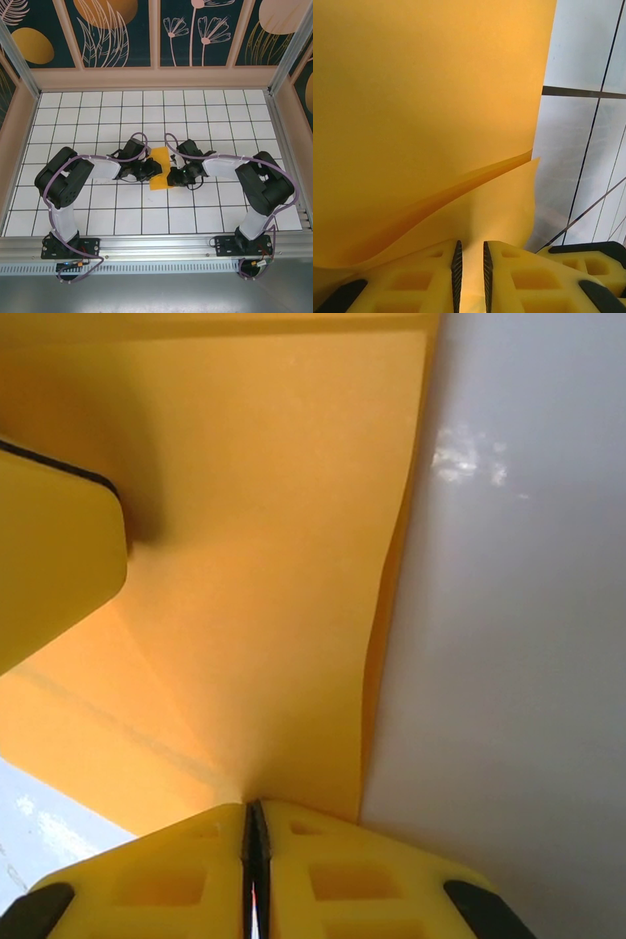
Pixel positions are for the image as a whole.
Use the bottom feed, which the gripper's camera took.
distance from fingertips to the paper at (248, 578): 5cm
